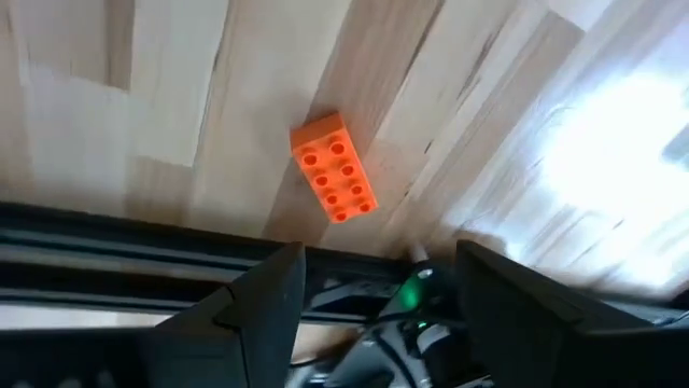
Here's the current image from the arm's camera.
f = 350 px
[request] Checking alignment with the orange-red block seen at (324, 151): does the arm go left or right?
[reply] I'm going with left.
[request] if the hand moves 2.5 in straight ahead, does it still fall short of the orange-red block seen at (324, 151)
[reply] Yes
